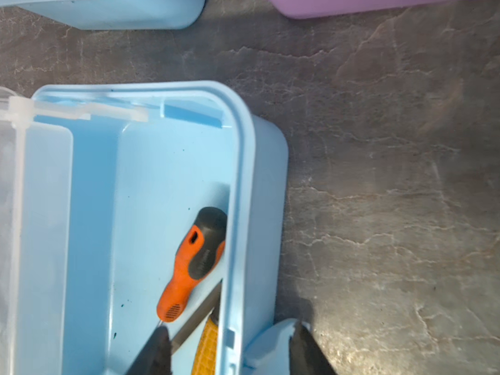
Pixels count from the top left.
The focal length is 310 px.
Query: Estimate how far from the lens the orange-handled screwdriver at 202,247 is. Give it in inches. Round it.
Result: Approximately 7 in
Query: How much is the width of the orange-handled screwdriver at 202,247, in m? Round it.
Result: Approximately 0.02 m
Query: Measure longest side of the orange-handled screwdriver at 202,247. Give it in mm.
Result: Approximately 79 mm
